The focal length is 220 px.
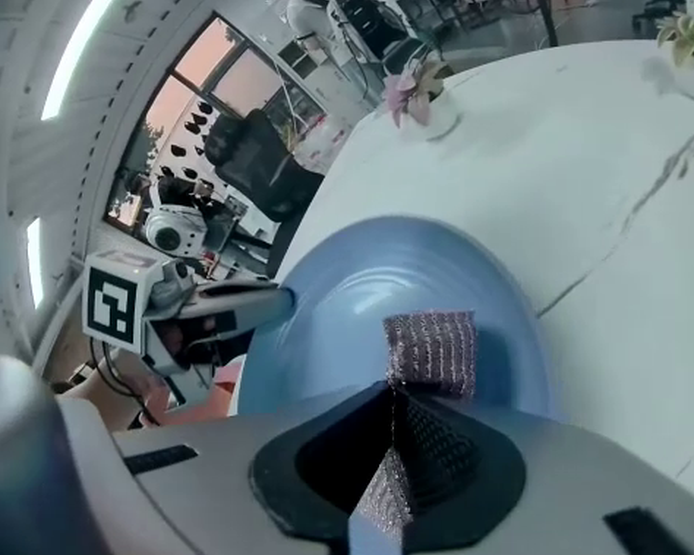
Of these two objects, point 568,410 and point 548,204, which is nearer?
point 568,410

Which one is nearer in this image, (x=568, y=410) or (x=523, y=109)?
(x=568, y=410)

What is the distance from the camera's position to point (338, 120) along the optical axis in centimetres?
239.4

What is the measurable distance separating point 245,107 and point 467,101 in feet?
11.204

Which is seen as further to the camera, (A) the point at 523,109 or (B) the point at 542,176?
(A) the point at 523,109

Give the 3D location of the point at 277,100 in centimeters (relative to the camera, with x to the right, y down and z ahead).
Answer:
(-101.6, -229.8, 247.6)

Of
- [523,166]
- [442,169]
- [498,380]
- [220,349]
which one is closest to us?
[498,380]

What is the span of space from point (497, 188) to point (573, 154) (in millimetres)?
66

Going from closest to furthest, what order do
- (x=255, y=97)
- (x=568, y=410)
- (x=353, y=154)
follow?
(x=568, y=410), (x=353, y=154), (x=255, y=97)

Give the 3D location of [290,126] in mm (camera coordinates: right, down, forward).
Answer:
(-849, -2048, 2733)

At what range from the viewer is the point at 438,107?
174 millimetres

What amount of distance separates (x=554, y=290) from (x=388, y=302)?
0.111 m

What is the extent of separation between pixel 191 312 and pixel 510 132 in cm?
32.2

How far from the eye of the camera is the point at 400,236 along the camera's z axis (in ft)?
0.502

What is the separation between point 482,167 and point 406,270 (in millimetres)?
113

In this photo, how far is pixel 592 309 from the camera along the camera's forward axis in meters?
0.068

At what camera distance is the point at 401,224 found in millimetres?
148

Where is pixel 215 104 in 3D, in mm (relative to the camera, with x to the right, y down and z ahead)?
(-1834, -2217, 2366)

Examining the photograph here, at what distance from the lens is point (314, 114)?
2.635 metres

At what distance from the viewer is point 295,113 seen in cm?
261.6

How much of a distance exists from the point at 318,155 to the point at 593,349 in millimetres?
3200

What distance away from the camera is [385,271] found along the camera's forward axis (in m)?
0.172

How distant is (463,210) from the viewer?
0.151m
